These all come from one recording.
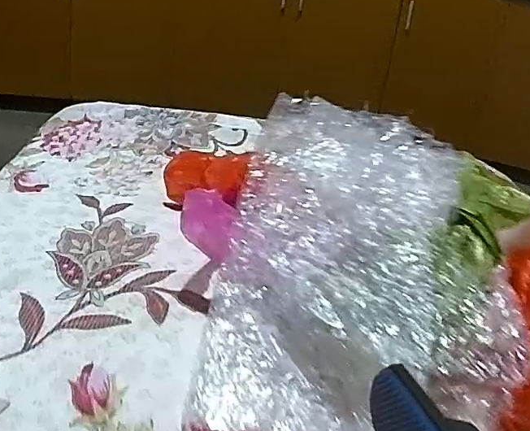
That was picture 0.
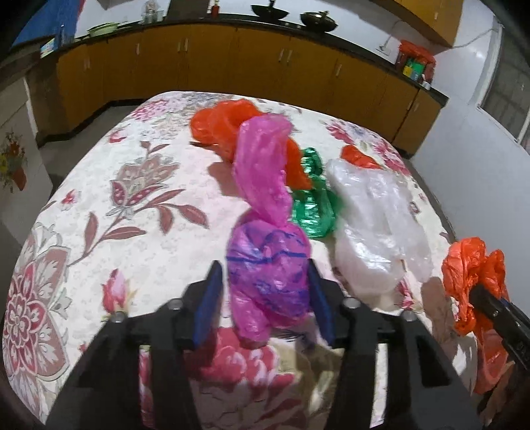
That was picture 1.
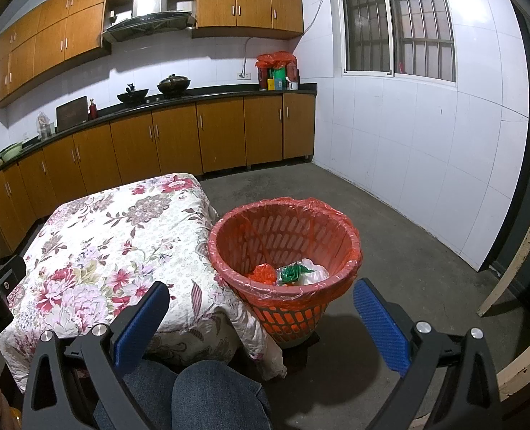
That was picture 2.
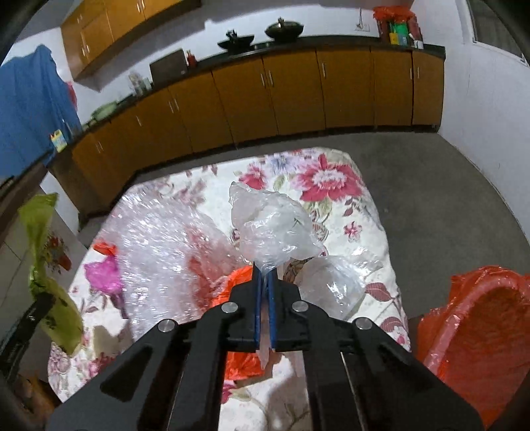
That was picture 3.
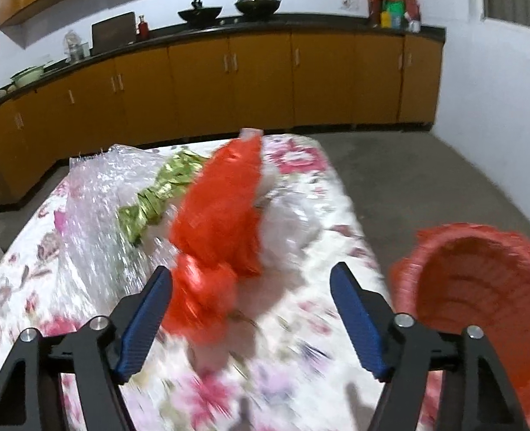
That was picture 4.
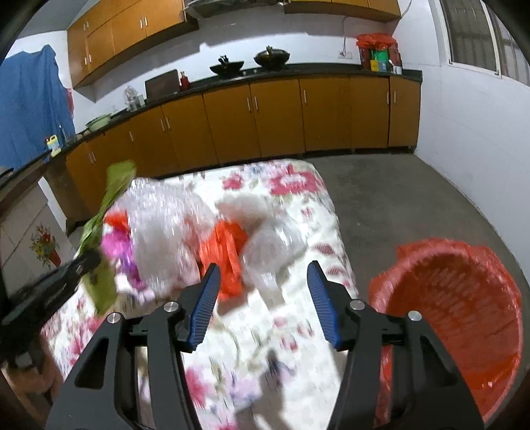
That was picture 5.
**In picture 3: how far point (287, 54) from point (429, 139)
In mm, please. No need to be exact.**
1363

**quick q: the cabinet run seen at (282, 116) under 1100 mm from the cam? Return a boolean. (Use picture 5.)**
false

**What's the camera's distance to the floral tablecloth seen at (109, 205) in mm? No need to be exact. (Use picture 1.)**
154

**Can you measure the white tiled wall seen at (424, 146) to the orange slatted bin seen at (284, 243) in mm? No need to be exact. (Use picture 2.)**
1238

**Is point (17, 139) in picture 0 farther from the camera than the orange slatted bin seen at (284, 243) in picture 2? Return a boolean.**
true

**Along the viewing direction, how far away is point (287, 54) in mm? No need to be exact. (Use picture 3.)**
1098

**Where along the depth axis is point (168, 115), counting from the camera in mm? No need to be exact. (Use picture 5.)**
1462

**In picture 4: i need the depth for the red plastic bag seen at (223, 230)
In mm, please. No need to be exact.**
201

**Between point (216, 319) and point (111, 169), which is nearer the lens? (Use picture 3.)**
point (216, 319)

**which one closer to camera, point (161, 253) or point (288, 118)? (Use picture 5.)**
point (161, 253)

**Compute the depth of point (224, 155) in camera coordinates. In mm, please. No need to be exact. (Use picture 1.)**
231

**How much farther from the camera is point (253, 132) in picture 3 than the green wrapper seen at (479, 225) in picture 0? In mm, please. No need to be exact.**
1292

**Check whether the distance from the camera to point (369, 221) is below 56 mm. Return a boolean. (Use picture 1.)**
false

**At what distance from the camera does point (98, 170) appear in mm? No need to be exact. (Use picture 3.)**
1355

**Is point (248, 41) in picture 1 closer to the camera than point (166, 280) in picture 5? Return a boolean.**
false

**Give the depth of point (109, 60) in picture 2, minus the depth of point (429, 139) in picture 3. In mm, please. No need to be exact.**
202

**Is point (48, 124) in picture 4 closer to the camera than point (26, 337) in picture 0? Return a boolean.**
false

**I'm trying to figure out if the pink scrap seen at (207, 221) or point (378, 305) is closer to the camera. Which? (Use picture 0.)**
point (378, 305)

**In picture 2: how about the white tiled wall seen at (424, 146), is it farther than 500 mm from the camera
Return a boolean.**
true

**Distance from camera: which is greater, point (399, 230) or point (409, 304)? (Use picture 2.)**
point (399, 230)

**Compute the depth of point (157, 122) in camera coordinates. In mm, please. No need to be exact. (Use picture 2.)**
1580

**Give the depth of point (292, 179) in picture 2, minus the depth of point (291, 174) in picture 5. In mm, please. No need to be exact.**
1552

